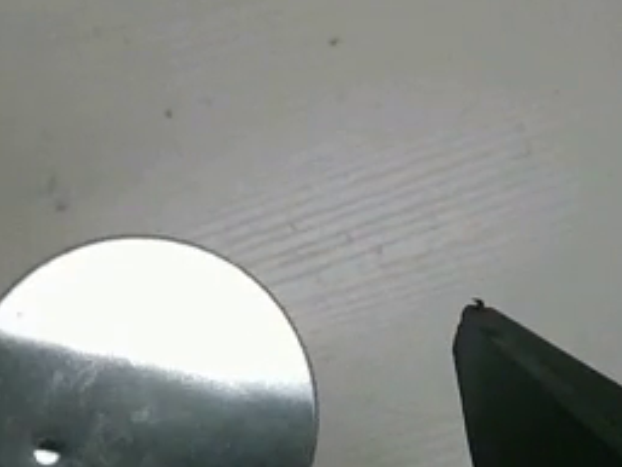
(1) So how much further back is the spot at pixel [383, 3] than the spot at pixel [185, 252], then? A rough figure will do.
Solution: The spot at pixel [383, 3] is farther by 18 centimeters.
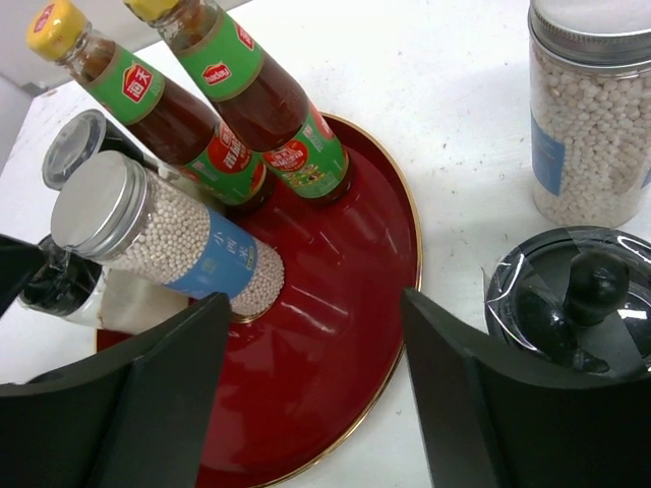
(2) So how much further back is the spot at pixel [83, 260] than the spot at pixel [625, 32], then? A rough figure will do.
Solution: The spot at pixel [83, 260] is farther by 15 centimeters.
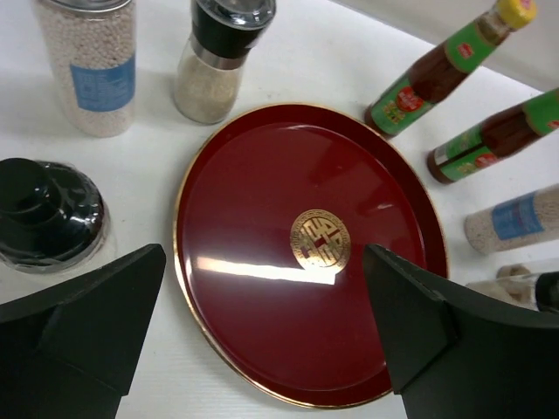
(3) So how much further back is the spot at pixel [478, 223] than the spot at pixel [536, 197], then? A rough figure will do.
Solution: The spot at pixel [478, 223] is farther by 6 centimeters.
